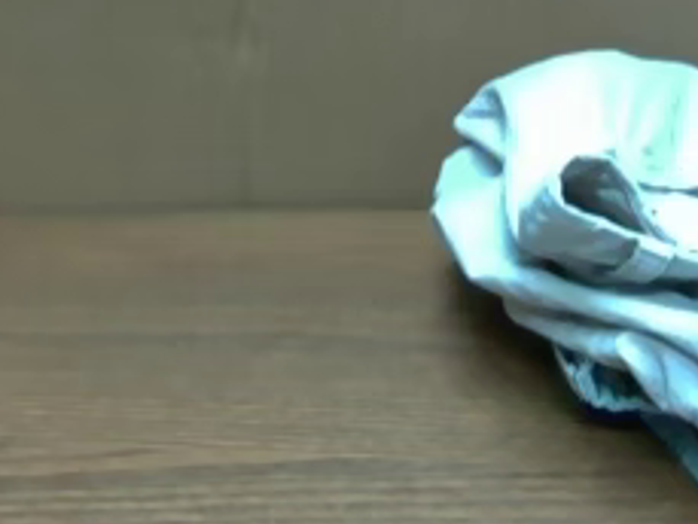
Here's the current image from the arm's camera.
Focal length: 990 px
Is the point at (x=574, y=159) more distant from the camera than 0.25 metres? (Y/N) Y.
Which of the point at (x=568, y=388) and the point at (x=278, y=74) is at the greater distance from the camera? point at (x=278, y=74)
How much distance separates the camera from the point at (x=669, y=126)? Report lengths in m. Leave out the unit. 0.494
